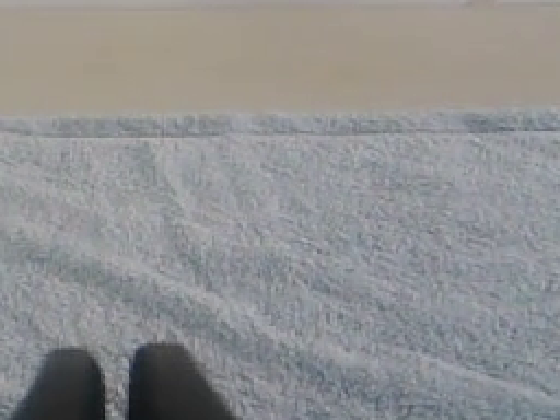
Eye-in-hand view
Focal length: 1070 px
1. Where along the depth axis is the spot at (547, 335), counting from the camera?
429 millimetres
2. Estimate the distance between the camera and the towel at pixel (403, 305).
430 millimetres
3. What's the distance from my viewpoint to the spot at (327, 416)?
368 millimetres
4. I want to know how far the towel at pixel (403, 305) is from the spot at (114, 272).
112 millimetres
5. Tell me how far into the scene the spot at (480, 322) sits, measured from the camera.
428 millimetres
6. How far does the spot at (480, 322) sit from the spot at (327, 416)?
88 millimetres
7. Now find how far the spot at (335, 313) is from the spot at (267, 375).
48 millimetres
